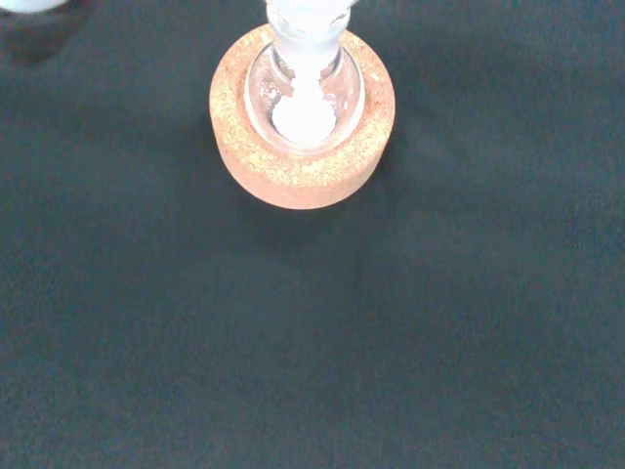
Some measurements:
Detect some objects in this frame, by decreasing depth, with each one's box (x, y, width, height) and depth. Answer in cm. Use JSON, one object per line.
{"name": "cork ring stand", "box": [209, 24, 187, 185], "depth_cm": 24.5}
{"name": "clear glass flask", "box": [244, 0, 121, 156], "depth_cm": 23.3}

